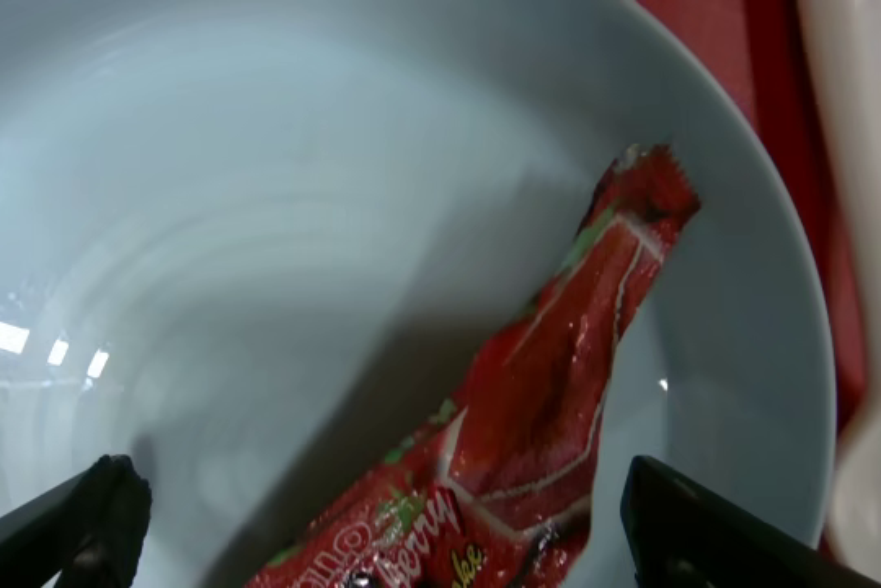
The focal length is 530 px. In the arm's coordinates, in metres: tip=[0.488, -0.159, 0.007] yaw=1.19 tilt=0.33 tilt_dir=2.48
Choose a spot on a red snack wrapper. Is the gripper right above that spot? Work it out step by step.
Red snack wrapper: at (467, 513)
Spot straight below the gripper: (381, 483)
Offset right in the image ≈ 0.012 m
Offset up in the image ≈ 0.002 m
Image right, in the arm's axes = (cos(yaw), sin(yaw)) = (cos(1.19), sin(1.19)) = (0.372, 0.928)
Image up, in the arm's axes = (-sin(yaw), cos(yaw)) = (-0.928, 0.372)
Move = offset right × image right + offset up × image up = 0.012 × (0.372, 0.928) + 0.002 × (-0.928, 0.372) = (0.003, 0.012) m
Goal = tip + move = (0.488, -0.159) + (0.003, 0.012) = (0.491, -0.147) m
Length of the move = √(0.003² + 0.012²) = 0.012 m
Lined up (within 0.02 m)? 0.012 < 0.02, so yes
